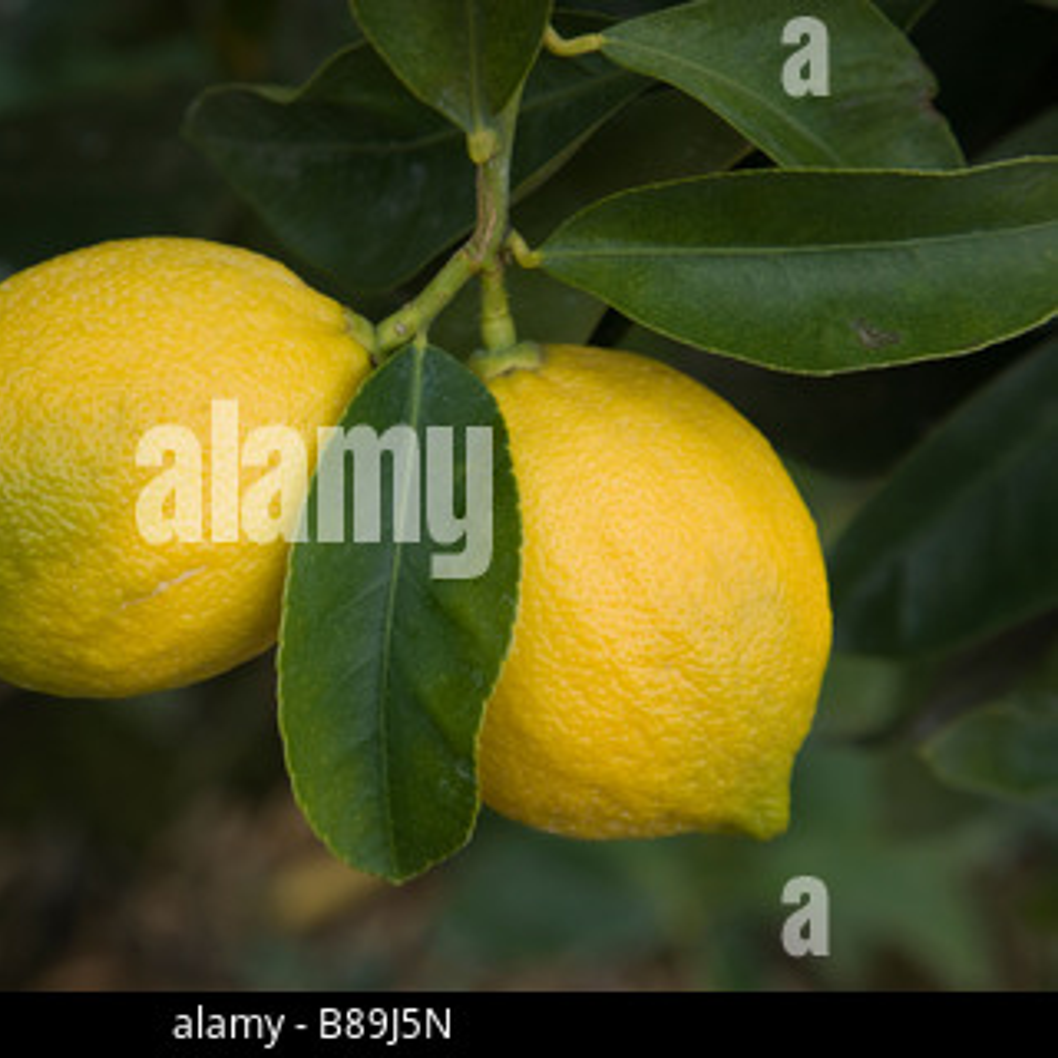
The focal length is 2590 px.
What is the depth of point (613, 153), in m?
0.41
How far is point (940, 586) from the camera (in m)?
0.48
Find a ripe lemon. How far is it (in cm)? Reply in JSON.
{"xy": [74, 464], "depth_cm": 36.0}
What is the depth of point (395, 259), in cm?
40.8
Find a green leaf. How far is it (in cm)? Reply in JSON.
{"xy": [398, 619], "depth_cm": 36.5}
